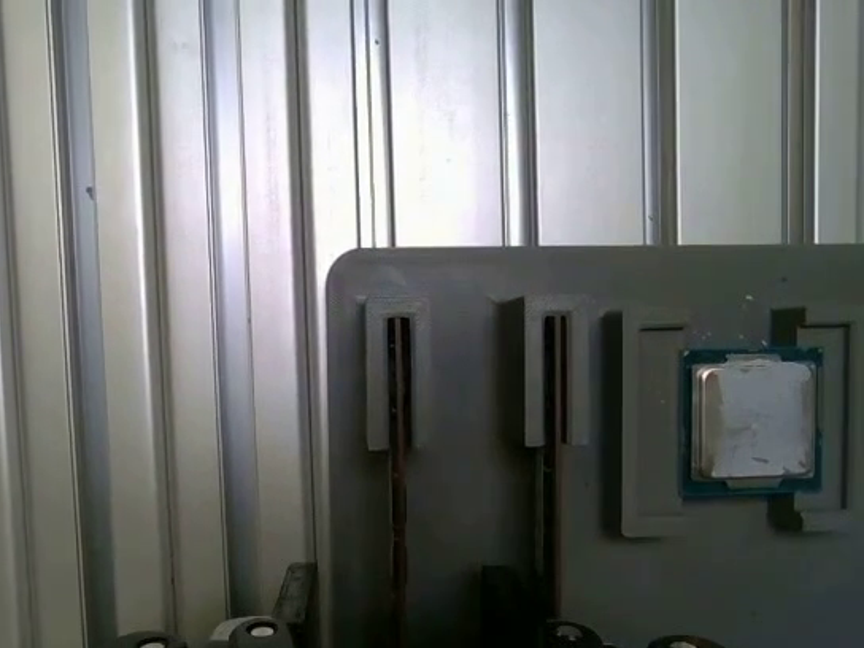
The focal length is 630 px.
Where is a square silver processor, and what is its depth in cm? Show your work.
Position in the image: (756, 401)
Edge pixels: (752, 485), (755, 356)
Size in pixels = sqrt((755 - 752)^2 + (485 - 356)^2) = 129 px
Physical size: about 3.2 cm
Distance from the camera = focal length * physical size / size in pixels = 630 * 3.2 / 129 = 15.6 cm
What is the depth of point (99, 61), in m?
0.17
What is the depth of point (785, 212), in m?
0.17
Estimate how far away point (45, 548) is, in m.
0.17
